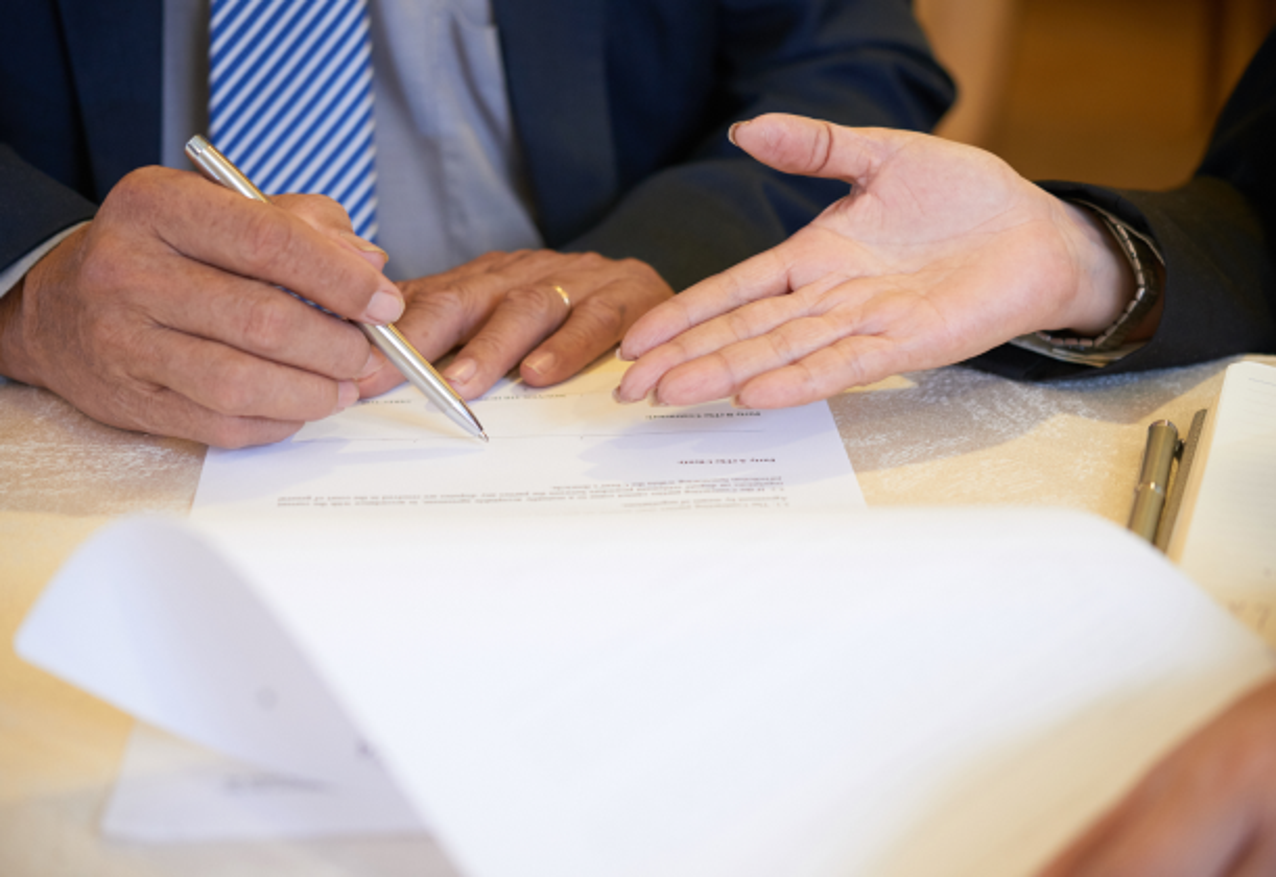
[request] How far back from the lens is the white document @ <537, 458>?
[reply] about 36.6 cm
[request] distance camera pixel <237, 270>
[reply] about 35.0 cm
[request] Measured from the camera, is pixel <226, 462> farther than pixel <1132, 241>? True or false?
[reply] false
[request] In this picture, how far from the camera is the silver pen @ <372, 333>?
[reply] about 36.9 cm
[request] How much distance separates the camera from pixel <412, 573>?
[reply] about 25.6 cm
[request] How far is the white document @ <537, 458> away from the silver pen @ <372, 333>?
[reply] about 6.6 cm
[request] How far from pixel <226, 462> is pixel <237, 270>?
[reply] about 6.1 cm
